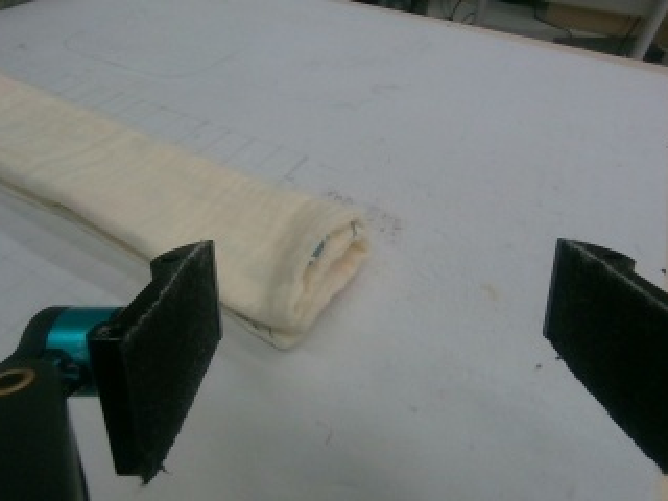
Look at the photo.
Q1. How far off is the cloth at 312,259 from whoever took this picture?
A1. I'd say 18.4 centimetres.

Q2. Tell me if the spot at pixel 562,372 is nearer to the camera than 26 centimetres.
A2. Yes.

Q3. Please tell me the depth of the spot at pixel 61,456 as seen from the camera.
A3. Somewhere near 5.6 centimetres.

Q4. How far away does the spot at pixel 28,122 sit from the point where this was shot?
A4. Looks like 26.7 centimetres.

